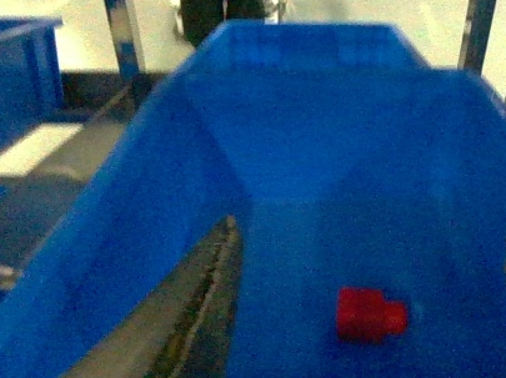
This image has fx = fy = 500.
Q: In the real world, how long is the block, in cm?
A: 6.0 cm.
Q: What's the block's width, in cm?
A: 4.1 cm.
Q: Need depth of the block from the camera. (Unit: cm)
A: 41.0 cm.
